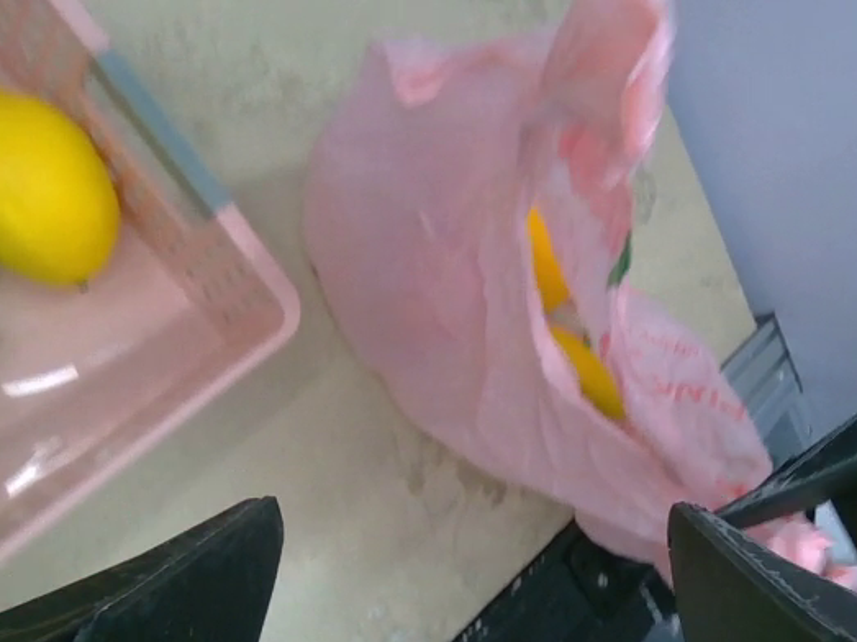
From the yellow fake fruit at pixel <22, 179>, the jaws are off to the right as seen in the photo.
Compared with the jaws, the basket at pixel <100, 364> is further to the left in the image.
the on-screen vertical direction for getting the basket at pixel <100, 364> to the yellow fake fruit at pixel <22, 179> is up
